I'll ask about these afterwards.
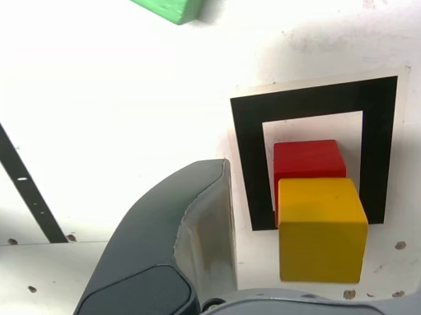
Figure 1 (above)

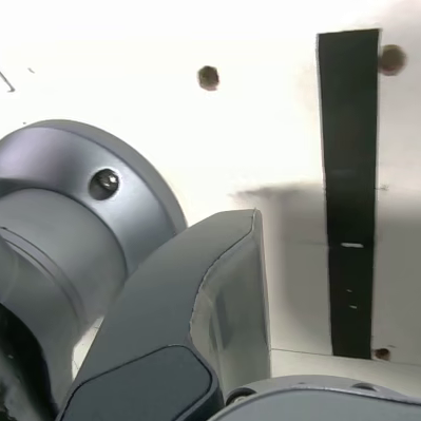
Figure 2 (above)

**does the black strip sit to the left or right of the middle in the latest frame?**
Right.

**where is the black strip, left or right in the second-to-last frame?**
Left.

